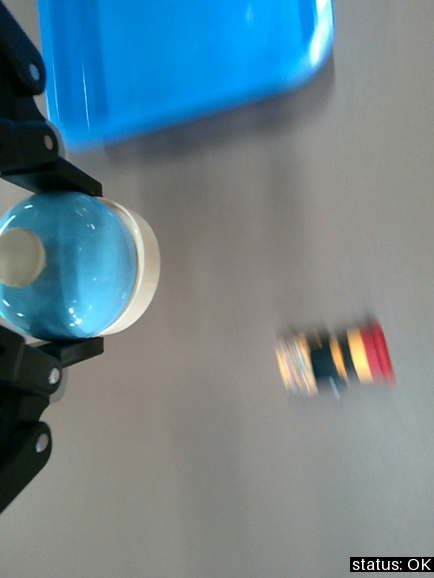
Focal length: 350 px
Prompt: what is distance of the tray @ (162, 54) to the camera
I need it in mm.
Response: 323 millimetres

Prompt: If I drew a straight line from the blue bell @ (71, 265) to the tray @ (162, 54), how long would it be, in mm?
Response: 294 millimetres

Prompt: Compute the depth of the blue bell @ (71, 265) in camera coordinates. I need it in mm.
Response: 118 millimetres

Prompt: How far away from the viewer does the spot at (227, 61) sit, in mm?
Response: 301 millimetres

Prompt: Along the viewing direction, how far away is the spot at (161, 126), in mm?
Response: 325 millimetres

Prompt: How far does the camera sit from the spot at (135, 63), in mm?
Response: 332 millimetres

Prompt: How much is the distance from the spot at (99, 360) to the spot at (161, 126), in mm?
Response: 234 millimetres

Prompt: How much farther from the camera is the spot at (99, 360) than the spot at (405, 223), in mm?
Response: 91 millimetres

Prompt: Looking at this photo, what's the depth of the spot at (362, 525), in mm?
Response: 269 millimetres

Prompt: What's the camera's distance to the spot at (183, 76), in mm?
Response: 315 millimetres

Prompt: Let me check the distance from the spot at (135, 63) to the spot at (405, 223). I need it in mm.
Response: 285 millimetres

